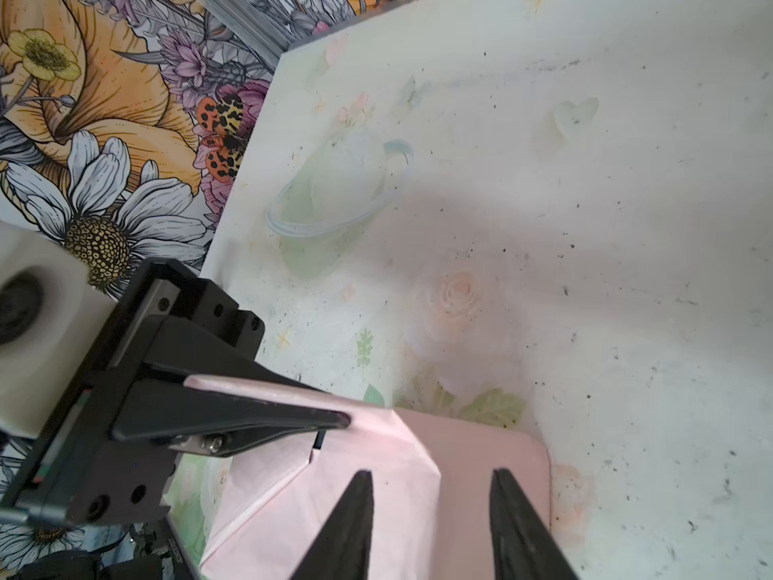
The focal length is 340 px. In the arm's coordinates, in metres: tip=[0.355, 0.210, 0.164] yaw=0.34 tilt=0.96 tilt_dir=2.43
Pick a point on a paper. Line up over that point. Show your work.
Paper: pixel (406, 446)
Spot straight below the gripper: (569, 447)
Error right in the image: about -0.028 m
Error up in the image: about 0.008 m
Image right, in the arm's axes = (cos(yaw), sin(yaw)) = (cos(0.34), sin(0.34)) = (0.943, 0.333)
Image up, in the arm's axes = (-sin(yaw), cos(yaw)) = (-0.333, 0.943)
Move = error right * image right + error up * image up = -0.028 * (0.943, 0.333) + 0.008 * (-0.333, 0.943) = (-0.029, -0.002) m
New position = tip + move = (0.355, 0.210) + (-0.029, -0.002) = (0.326, 0.208) m
Distance to move = sqrt((-0.029)^2 + (-0.002)^2) = 0.029 m
Lined up already (within 0.02 m)? 0.029 >= 0.02, so no
